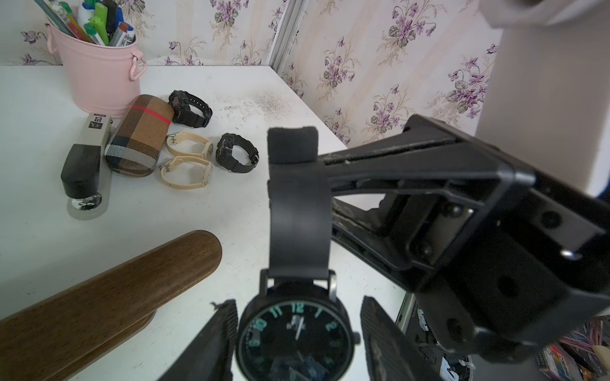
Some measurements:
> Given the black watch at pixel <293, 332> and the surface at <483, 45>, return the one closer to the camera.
black watch at pixel <293, 332>
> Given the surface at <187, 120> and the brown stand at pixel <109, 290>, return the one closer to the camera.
brown stand at pixel <109, 290>
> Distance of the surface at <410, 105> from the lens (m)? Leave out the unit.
0.594
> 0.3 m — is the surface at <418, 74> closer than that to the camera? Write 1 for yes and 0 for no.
0
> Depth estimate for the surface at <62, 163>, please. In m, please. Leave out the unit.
0.292
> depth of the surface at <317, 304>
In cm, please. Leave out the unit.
6.7
